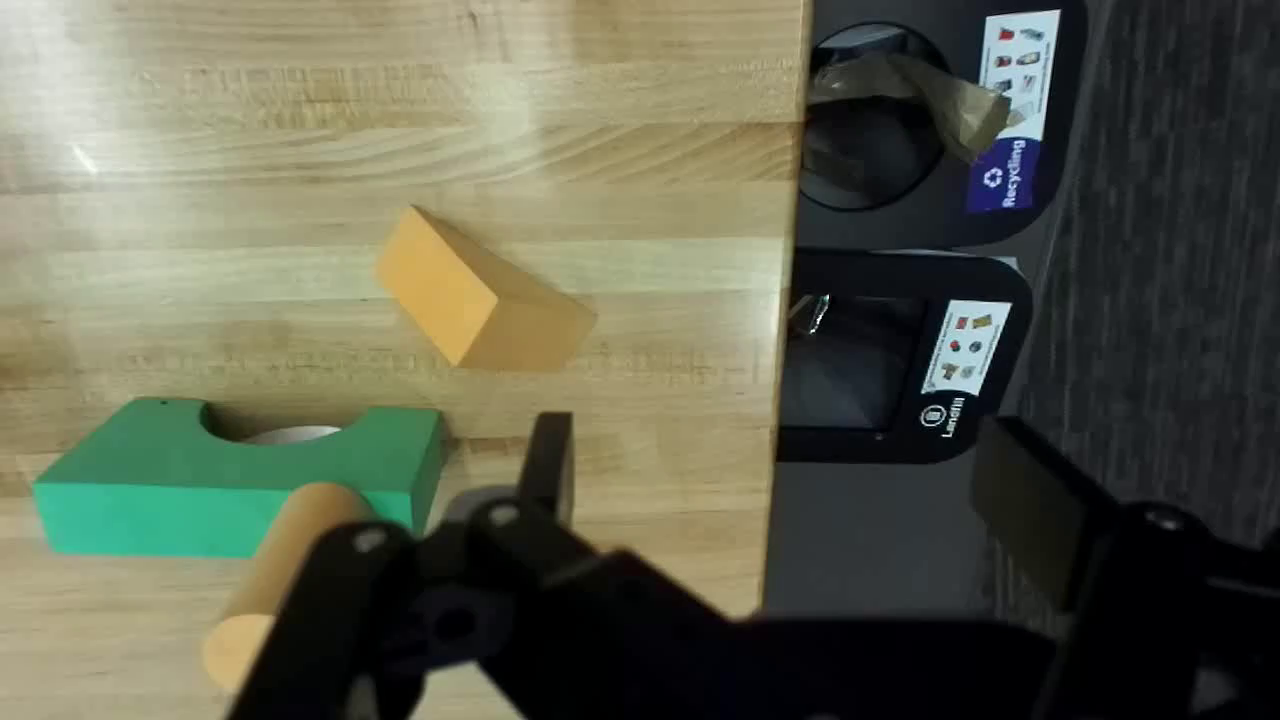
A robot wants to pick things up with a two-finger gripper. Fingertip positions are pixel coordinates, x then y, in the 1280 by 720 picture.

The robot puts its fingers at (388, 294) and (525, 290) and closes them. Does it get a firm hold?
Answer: No

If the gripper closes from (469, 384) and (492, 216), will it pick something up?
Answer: Yes

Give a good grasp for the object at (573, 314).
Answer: [[447, 372], [522, 236]]

